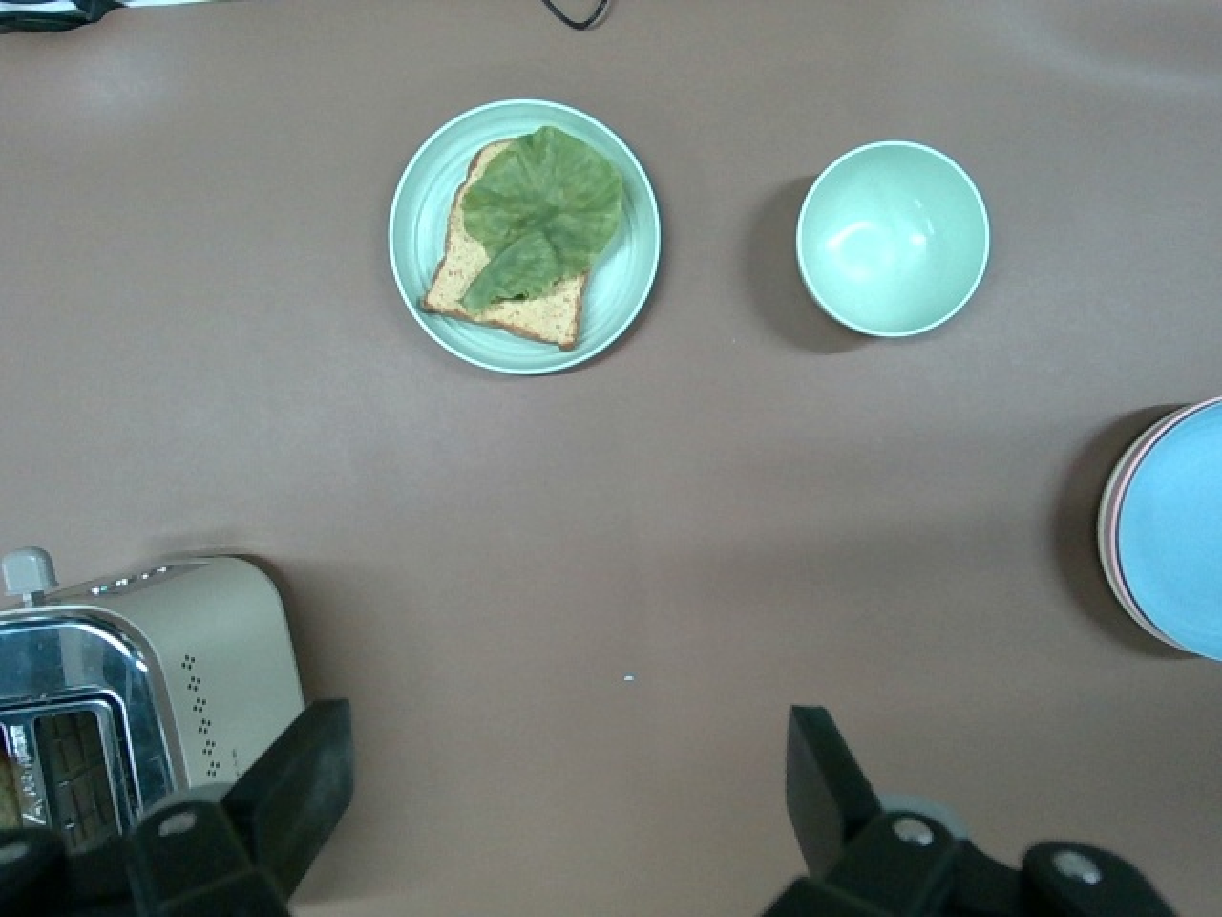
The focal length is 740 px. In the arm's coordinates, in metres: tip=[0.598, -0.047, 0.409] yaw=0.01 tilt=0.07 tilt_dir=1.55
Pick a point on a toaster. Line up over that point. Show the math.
Toaster: at (149, 679)
Going straight down, the gripper lands at: (604, 536)
Gap right in the picture ≈ -0.251 m
Gap up in the picture ≈ -0.055 m
Picture right, in the arm's axes = (cos(yaw), sin(yaw)) = (cos(0.01), sin(0.01)) = (1.000, 0.010)
Picture up, in the arm's axes = (-sin(yaw), cos(yaw)) = (-0.010, 1.000)
Move = gap right · picture right + gap up · picture up = -0.251 · (1.000, 0.010) + (-0.055) · (-0.010, 1.000) = (-0.250, -0.058) m
New position = tip + move = (0.598, -0.047) + (-0.250, -0.058) = (0.348, -0.105) m
Length of the move = √((-0.250)² + (-0.058)²) = 0.257 m
Lined up already (within 0.02 m)? 0.257 ≥ 0.02, so no
